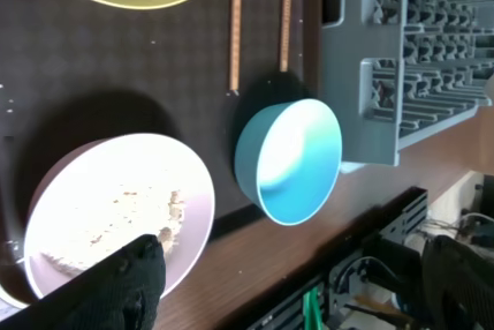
How should I move, left or right, to get my gripper in line with the black tray at [91, 70]? left
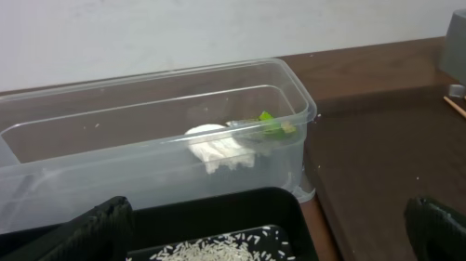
How should I move, left or right, to get my gripper in line with the white tissue? left
